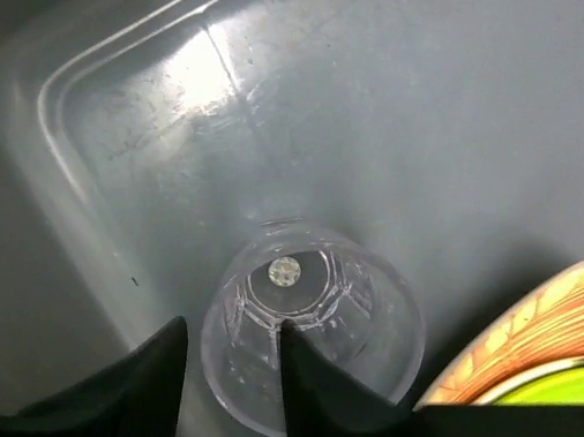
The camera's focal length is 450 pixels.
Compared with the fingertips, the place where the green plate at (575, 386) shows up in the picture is lower.
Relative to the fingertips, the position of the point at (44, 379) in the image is lower.
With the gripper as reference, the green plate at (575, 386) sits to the right.
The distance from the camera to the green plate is 18.7 cm.
